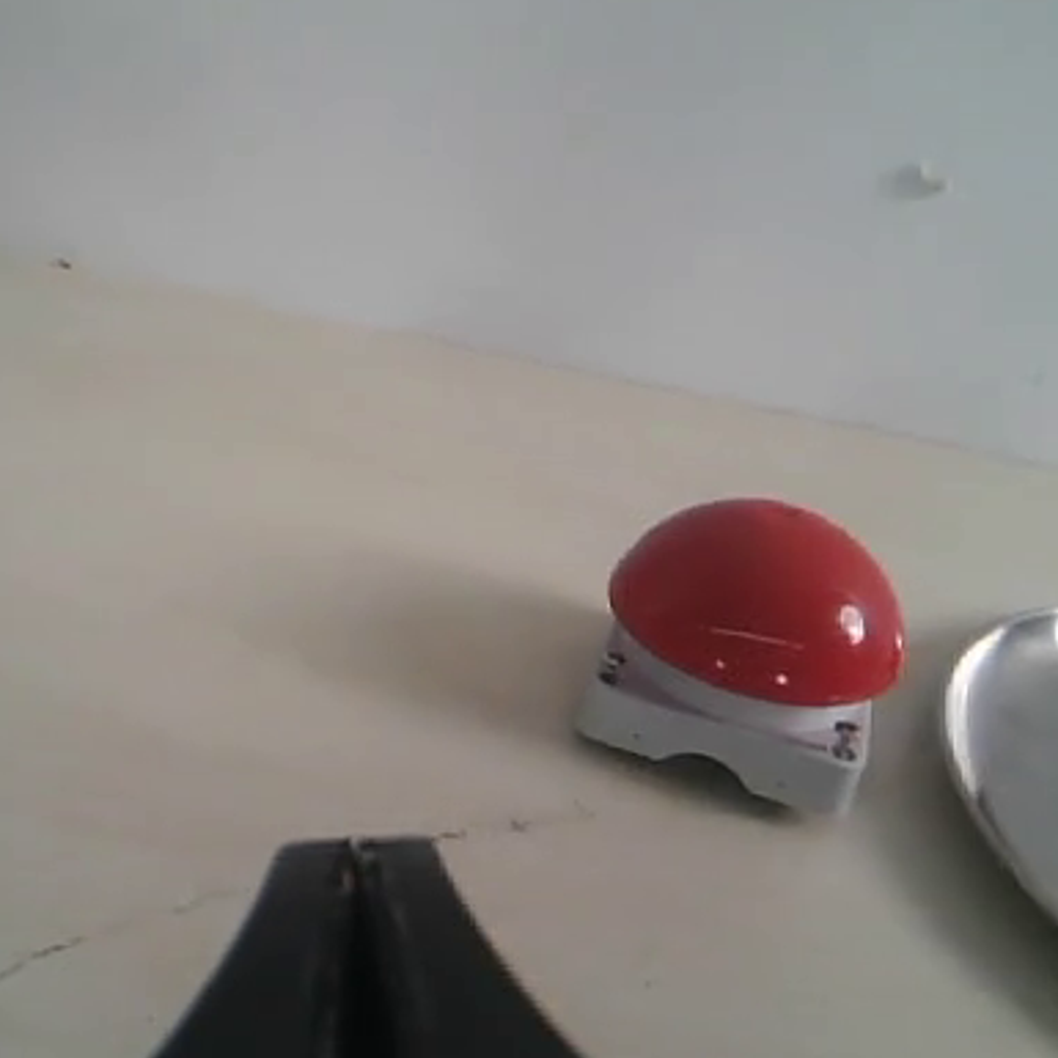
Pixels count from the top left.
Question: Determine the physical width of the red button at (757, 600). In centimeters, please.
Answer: 8.7

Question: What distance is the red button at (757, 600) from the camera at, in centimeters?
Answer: 40.6

